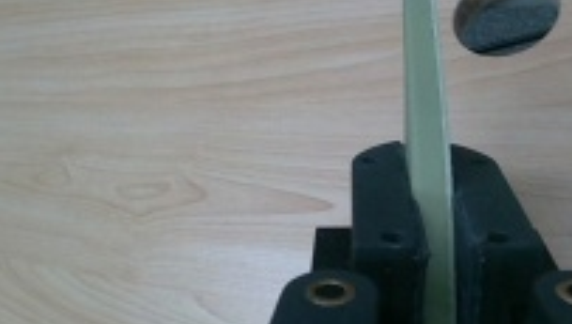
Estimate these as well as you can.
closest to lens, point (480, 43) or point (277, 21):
Point (480, 43)
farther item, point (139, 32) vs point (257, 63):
Point (139, 32)
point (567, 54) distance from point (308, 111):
5 in
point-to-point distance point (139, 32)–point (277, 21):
4 in
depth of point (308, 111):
12 in
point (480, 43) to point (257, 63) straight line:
5 in
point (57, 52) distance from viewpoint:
17 in
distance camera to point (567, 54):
10 in
